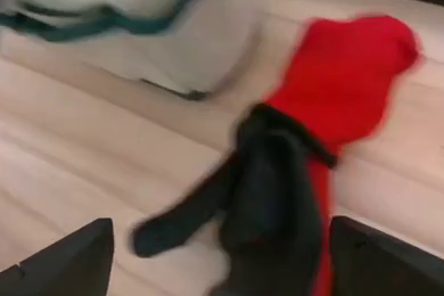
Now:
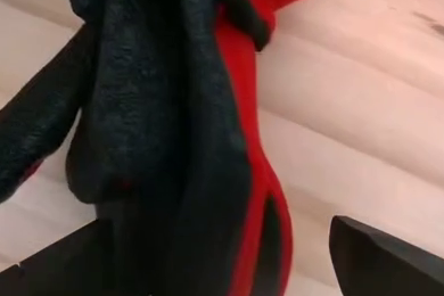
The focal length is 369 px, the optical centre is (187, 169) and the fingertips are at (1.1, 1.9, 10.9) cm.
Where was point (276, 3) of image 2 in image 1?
[339, 143]
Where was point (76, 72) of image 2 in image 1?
[229, 179]
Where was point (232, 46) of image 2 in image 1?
[316, 168]
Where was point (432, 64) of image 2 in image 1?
out of view
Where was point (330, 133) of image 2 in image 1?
[384, 222]
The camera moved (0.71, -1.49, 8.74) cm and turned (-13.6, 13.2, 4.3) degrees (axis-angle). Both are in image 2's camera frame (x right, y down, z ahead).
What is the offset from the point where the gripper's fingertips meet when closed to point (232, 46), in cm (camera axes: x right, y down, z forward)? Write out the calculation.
Same point in image 1: (316, 168)
Lens distortion: small
With the camera's turn undone = (316, 168) rotated by (13.6, -13.2, -4.3) degrees = (225, 74)
Disparity in y = 74 - 46 = 28 px
Pixels from centre = 74 - 169 = -95 px
Depth = (focal length * move down - pixels from centre * move ahead) / disparity = (369 * (-1.49) - (-95) * 8.74) / 28 = (-549.81 - (-830.3)) / 28 = 280.49 / 28 = 10.0 cm
Right of the camera = (x - centre x) * depth / focal length = (232 - 187) * 10.0 / 369 = 1.2 cm
Down from the camera = (y - centre y) * depth / focal length = (46 - 169) * 10.0 / 369 = -3.3 cm
Offset = (right, down, depth) - fingertips = (1.2, -3.3, 10.0) - (1.1, 1.9, 10.9) = (0.1, -5.2, -0.9) cm
Is that point where the fingertips would close? no
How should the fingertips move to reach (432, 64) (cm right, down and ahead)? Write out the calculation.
Same point in image 1: out of view, so can't triangulate
Estimated depth ≈ 13.4 cm
Right of the camera = (x - centre x) * depth / focal length = (432 - 187) * 13.4 / 369 = 8.9 cm
Down from the camera = (y - centre y) * depth / focal length = (64 - 169) * 13.4 / 369 = -3.8 cm
Offset = (right, down, depth) - fingertips = (8.9, -3.8, 13.4) - (1.1, 1.9, 10.9) = (7.8, -5.7, 2.5) cm
Is that point where the fingertips would close? no
